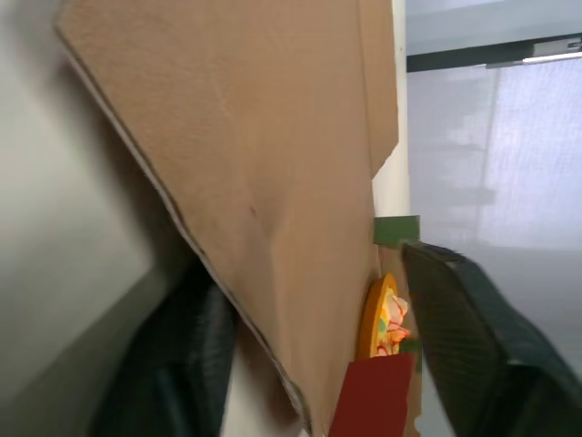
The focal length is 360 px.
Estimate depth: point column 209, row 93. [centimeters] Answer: about 7.5 cm
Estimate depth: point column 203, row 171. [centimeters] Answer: about 7.1 cm
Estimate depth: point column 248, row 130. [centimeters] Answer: about 9.6 cm
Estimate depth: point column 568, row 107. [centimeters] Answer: about 79.6 cm
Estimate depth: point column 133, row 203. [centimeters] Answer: about 6.9 cm
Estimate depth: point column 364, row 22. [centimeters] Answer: about 26.7 cm
